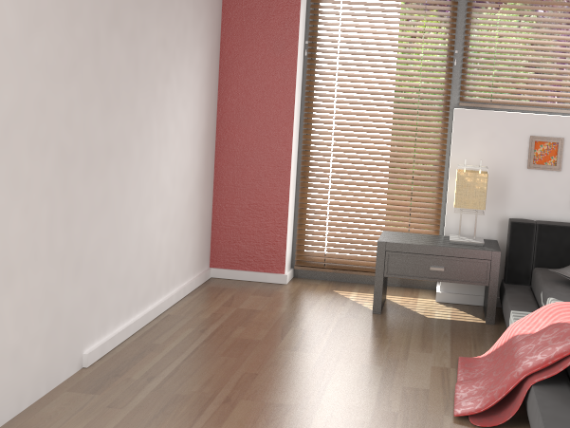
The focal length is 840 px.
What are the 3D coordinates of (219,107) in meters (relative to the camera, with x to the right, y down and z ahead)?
(-0.41, -0.68, 5.41)

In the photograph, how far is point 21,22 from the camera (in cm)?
296

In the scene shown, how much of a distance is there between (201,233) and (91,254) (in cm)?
164

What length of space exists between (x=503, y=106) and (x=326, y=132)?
3.76 ft

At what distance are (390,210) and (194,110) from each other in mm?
1458

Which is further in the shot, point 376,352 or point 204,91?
point 204,91

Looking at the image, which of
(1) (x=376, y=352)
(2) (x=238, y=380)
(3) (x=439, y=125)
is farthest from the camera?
(3) (x=439, y=125)

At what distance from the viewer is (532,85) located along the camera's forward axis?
17.0 feet

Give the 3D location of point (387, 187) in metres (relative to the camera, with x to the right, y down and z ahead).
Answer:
(0.67, -0.17, 5.43)

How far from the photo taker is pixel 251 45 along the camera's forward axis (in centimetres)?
531

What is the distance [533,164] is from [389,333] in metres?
1.42

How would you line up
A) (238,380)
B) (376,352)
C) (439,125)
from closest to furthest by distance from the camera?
(238,380), (376,352), (439,125)

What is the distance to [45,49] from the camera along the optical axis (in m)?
3.14

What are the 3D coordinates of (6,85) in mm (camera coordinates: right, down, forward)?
(-927, -429, 2899)

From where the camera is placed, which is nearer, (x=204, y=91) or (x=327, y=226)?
(x=204, y=91)

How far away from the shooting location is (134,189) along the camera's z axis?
413cm

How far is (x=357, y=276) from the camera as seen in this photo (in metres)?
5.59

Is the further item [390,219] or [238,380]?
[390,219]

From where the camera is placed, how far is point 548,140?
194 inches

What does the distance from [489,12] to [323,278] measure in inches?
80.0

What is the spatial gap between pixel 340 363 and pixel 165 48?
1832mm

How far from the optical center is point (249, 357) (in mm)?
3953

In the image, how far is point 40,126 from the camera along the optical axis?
3.16 m
